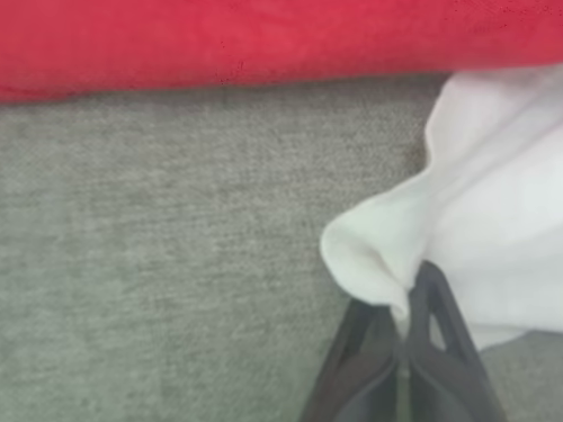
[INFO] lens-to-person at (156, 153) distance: Not visible.
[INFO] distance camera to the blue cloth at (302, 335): Blue cloth not visible.
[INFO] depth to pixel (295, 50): 10 cm.
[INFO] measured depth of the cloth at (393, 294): 9 cm.
